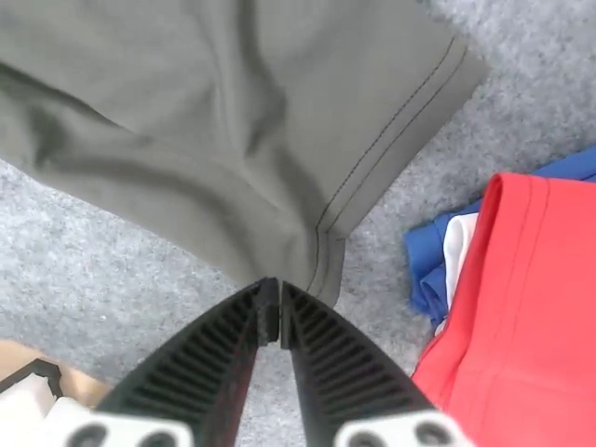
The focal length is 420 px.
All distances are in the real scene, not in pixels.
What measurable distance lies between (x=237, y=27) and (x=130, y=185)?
0.092m

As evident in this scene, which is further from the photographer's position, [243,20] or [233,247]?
[233,247]

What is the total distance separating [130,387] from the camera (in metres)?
0.084

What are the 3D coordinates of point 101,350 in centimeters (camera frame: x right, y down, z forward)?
(-11.8, 7.3, 24.2)

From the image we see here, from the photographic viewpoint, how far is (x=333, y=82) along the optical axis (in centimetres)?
19.2

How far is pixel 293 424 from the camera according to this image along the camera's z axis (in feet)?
0.893

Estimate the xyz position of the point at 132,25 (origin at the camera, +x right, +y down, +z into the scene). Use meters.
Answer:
(-0.075, -0.085, 0.182)

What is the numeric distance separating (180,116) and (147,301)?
10.4 cm

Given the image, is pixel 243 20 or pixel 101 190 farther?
pixel 101 190

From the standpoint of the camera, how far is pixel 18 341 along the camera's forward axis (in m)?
0.243

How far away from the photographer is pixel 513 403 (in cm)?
20.3

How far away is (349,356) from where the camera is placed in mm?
98

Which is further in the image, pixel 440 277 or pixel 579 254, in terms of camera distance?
pixel 440 277

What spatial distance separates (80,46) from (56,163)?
0.057 metres

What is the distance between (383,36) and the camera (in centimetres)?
18.5

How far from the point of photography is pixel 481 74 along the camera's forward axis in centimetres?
19.2

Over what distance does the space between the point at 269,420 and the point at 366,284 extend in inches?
4.52

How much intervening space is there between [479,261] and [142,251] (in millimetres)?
167

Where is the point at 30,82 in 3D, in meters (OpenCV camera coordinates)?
(-0.125, -0.064, 0.190)

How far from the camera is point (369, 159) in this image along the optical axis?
0.675ft

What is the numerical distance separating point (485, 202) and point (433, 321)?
83mm
